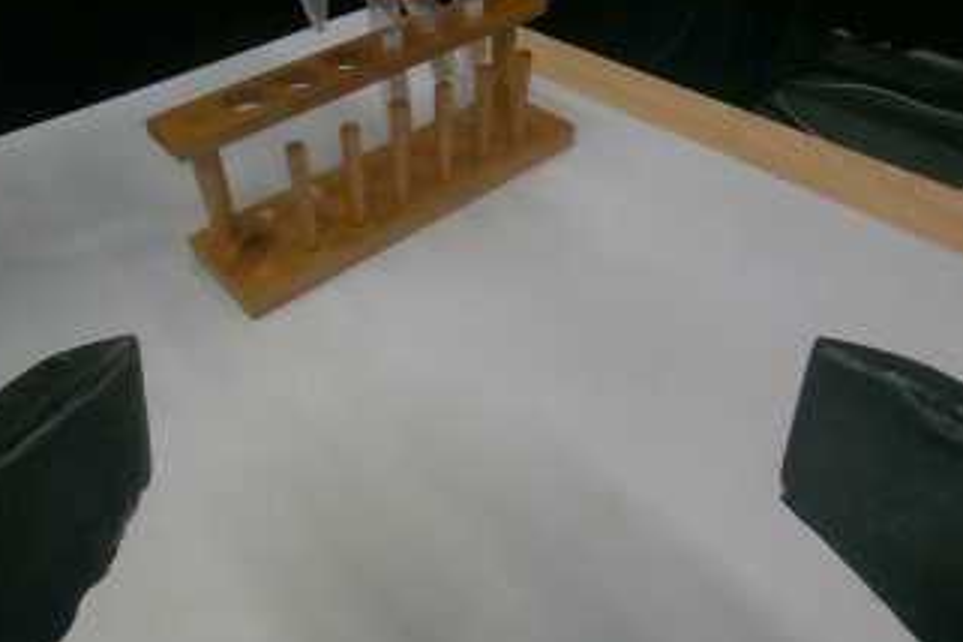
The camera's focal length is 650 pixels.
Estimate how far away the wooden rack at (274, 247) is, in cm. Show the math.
Actual size ≈ 19.4 cm
Edge pixels: (208, 215), (525, 88)
Apparent size = √((525 − 208)² + (215 − 88)²) = 341 px
Distance from the camera = focal length × actual size / apparent size = 650 × 19.4 / 341 = 37.0 cm
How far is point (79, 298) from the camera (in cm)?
34.4
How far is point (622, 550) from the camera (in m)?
0.23
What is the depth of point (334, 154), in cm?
43.1
